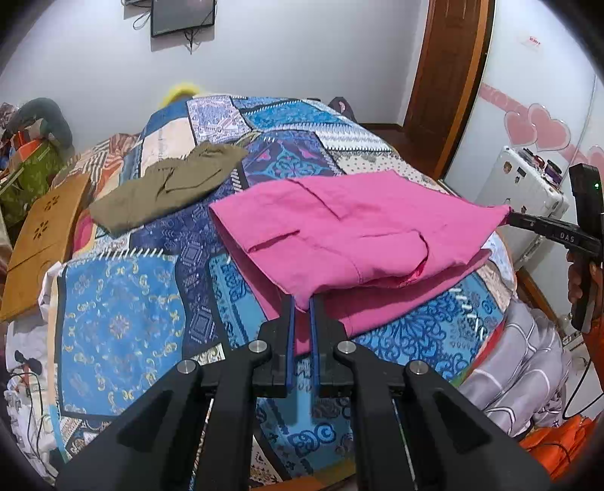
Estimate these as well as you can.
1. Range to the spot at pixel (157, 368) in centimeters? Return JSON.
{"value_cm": 17.6}
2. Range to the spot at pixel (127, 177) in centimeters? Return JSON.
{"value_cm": 47.4}
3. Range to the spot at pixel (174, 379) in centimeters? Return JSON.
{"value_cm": 5.8}
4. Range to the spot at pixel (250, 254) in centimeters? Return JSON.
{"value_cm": 17.7}
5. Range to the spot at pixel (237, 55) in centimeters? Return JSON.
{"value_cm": 114.4}
